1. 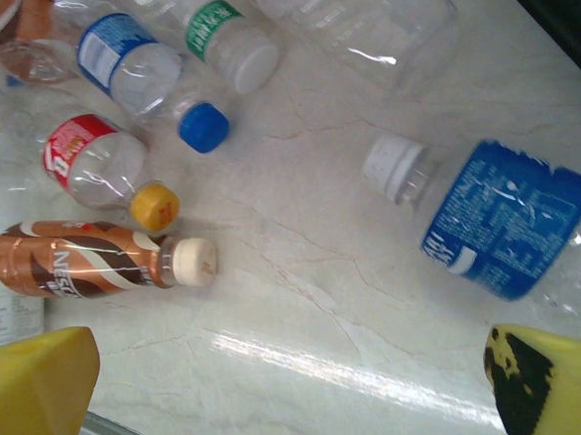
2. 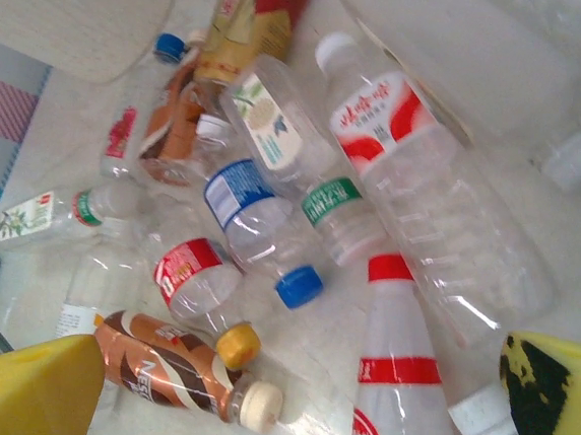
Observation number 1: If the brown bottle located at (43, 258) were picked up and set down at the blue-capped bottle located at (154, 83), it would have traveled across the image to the right.
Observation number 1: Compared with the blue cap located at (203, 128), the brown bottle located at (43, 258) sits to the left in the photo.
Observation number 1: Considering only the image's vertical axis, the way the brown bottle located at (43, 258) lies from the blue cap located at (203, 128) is down.
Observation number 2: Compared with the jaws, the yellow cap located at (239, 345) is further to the left in the image.
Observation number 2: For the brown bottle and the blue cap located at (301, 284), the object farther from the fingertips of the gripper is the brown bottle.
